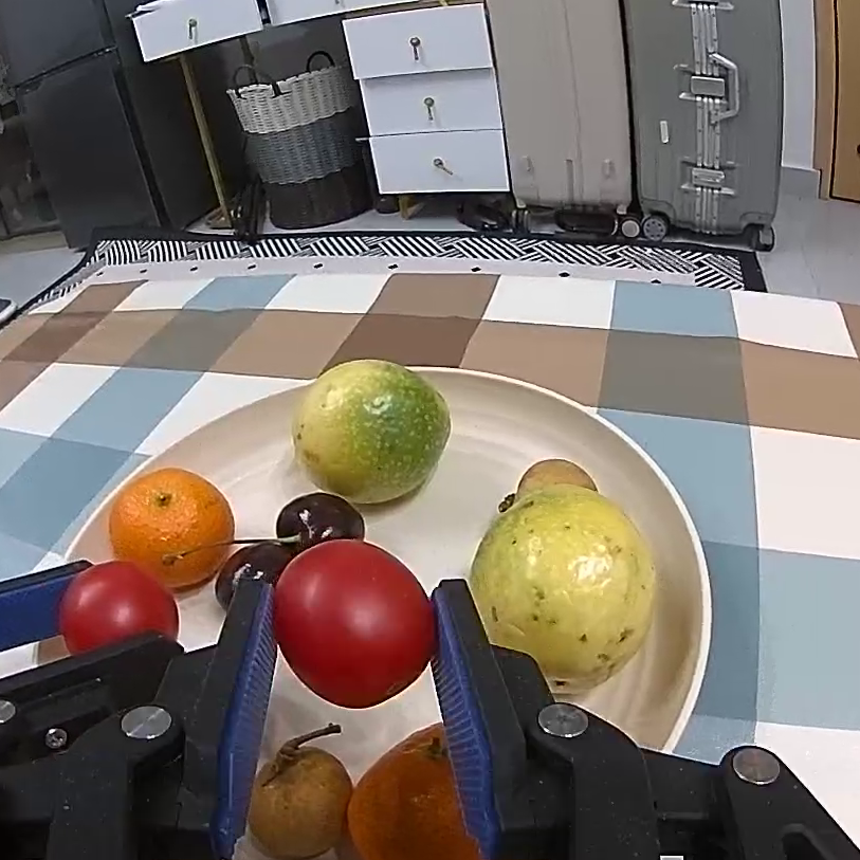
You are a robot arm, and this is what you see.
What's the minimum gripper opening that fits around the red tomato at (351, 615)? 1.2 inches
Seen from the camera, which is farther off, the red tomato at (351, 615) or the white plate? The white plate
